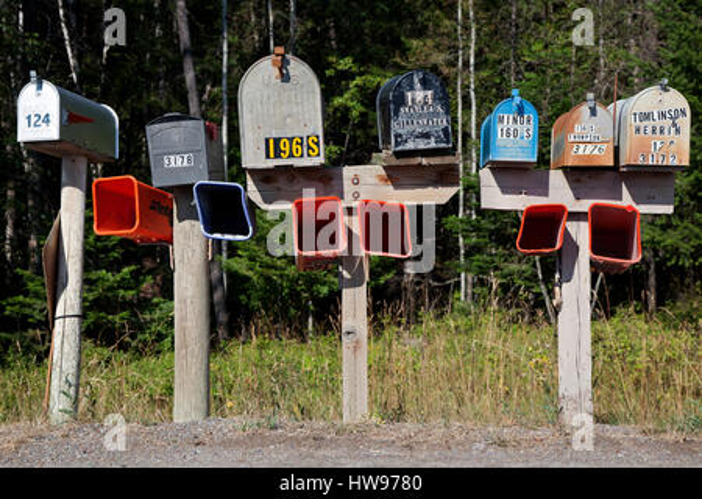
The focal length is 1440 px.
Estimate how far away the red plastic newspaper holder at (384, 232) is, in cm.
732.8
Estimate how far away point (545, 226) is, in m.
7.348
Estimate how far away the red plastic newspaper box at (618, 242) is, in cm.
781.2
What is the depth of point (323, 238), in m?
7.258
